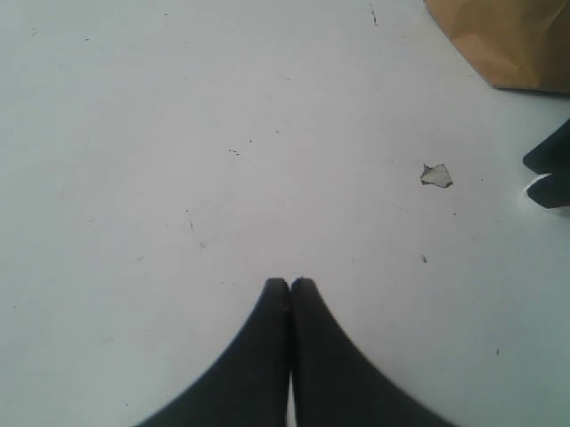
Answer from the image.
(1) Quick one: depth of the spot at (542, 270)? Report lengths in millimetres. Roughly is fine. Leave out the unit.
Solution: 250
(2) depth of the spot at (189, 16)
Report lengths in millimetres. Roughly is fine. Leave out the unit.
Solution: 438
(3) At what distance from the camera does the spot at (355, 335) appear? Report lengths in millimetres. Roughly is fine. Leave out the unit.
Solution: 224
(4) Give me the depth of the spot at (454, 310). Report lengths in millimetres. Roughly is fine. Leave out the unit.
Solution: 233
(5) What's the spatial distance between the spot at (267, 237) and the spot at (454, 310)? Report lengths in millimetres. Roughly is fine. Leave out the unit.
Solution: 110
(6) distance from camera to the spot at (183, 205)? Report lengths in millimetres. Roughly is fine. Leave out the unit.
Solution: 280
(7) What's the camera's distance to the spot at (544, 260)? Report lengths in millimetres. Roughly is fine. Leave out the unit.
Solution: 254
(8) What's the depth to the spot at (267, 237)? Report lengths in millimetres. Roughly is fine. Leave out the unit.
Solution: 264
